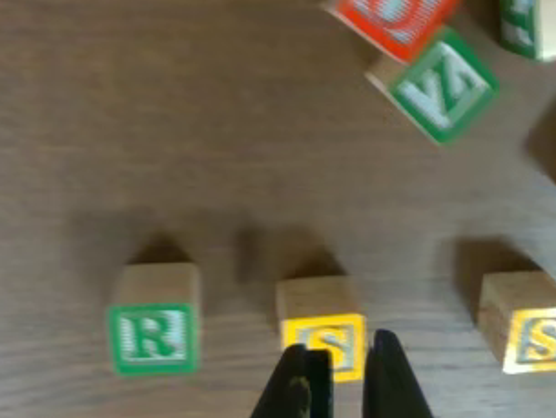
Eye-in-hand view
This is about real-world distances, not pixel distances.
dist point [163, 232] to point [394, 386]? Round it.
The distance is about 0.18 m.

dist point [128, 249] to point [363, 86]? Round it.
The distance is about 0.11 m.

dist point [115, 272] to point [483, 395]? Round it.
The distance is about 0.18 m.

Ranking point [394, 386] and point [163, 232] by distance from the camera, which comes out farther?
The more distant is point [163, 232].

For this image, determine the depth of point [483, 395]. Round it.
0.29 m.

Need to know if point [259, 316] is further from the camera than point [363, 86]. Yes or no?
yes

